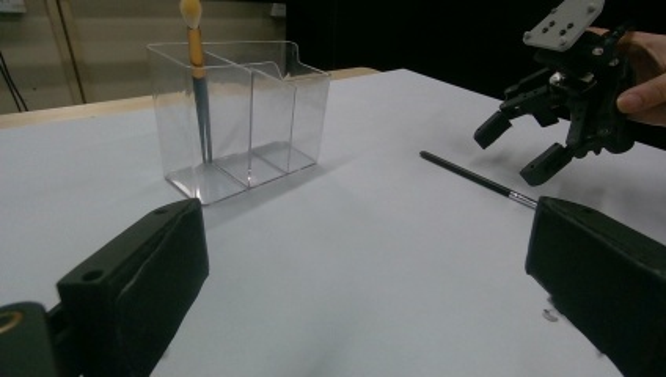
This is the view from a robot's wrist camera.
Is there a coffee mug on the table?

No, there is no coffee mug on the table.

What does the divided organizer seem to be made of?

It seems to be made of clear plastic.

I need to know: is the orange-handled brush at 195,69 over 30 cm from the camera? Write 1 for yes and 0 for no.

0

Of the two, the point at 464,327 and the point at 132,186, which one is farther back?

The point at 132,186.

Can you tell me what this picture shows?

A white tabletop holds a clear divided organizer with a brush standing in it and a thin black brush lying nearby, while a hand holds a black mechanical gripper at the right.

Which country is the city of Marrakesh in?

Morocco

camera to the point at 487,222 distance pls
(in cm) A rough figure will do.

Approx. 29 cm.

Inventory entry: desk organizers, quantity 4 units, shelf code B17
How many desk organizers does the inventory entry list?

The entry lists 4 units.

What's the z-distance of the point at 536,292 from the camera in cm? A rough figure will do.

Approx. 23 cm.

